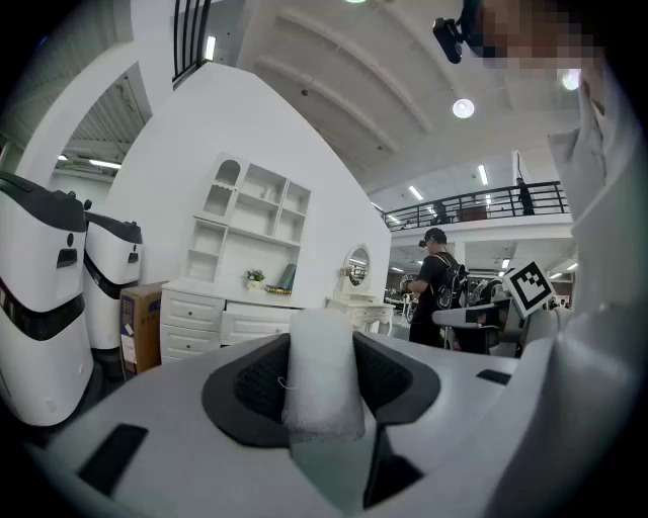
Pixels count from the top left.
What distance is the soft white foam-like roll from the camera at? 0.08 m.
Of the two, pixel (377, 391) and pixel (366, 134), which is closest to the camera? Pixel (377, 391).
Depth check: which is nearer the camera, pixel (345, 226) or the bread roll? No bread roll in this image.
